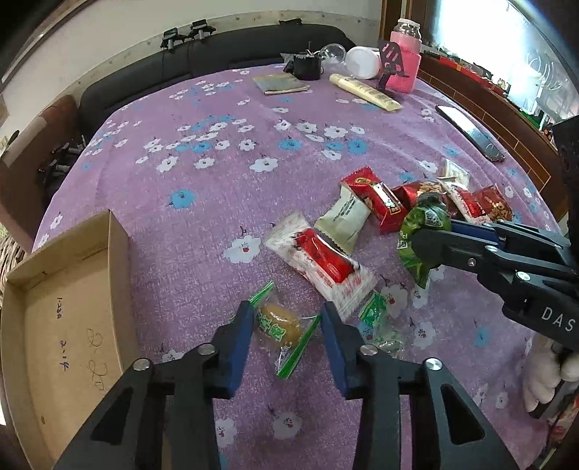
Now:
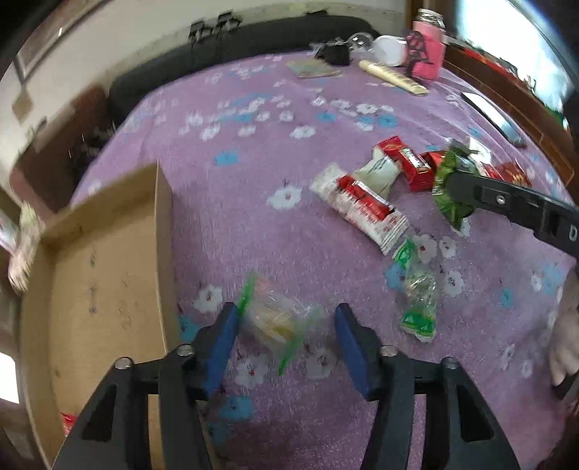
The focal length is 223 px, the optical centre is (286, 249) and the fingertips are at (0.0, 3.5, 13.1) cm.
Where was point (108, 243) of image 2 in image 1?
[70, 292]
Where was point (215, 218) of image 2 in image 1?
[171, 272]
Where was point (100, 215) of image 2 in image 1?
[60, 260]
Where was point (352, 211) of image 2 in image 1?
[310, 271]
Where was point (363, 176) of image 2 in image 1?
[327, 224]
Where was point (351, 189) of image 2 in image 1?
[308, 246]
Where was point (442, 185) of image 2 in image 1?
[407, 239]
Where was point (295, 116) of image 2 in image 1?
[257, 143]
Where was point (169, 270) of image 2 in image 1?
[131, 331]
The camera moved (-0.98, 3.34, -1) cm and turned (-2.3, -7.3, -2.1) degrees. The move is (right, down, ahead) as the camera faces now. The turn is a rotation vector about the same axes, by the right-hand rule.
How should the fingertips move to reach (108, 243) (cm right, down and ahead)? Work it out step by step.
In image 1: (70, 292)
Lens distortion: too large to triangulate
Depth by eye ≈ 16.3 cm
Right of the camera ≈ -17.0 cm
Down from the camera ≈ -0.6 cm
From the fingertips = (right, down, depth) - fingertips = (-17.0, -0.6, 16.3) - (0.0, 3.5, 13.1) = (-17.0, -4.1, 3.2) cm
If I closed now, would that point be between the fingertips? no
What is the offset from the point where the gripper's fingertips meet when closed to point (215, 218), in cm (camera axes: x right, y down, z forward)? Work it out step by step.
In image 1: (171, 272)
Lens distortion: too large to triangulate
Depth by eye ≈ 16.9 cm
Right of the camera ≈ -5.6 cm
Down from the camera ≈ -2.5 cm
From the fingertips = (right, down, depth) - fingertips = (-5.6, -2.5, 16.9) - (0.0, 3.5, 13.1) = (-5.6, -6.0, 3.8) cm
If I closed now, would that point be between the fingertips? no
